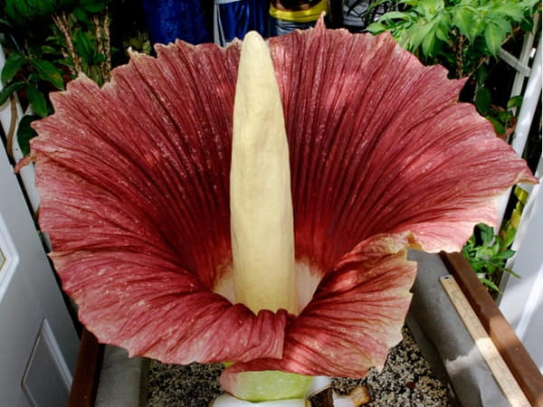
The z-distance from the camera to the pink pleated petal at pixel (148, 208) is 1935 millimeters.
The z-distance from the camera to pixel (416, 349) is 2614 millimeters.
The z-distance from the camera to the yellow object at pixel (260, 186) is 1798 millimeters.
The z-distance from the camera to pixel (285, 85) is 2166 millimeters.
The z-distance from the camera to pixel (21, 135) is 2835 millimeters.
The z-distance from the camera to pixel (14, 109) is 2885 millimeters.
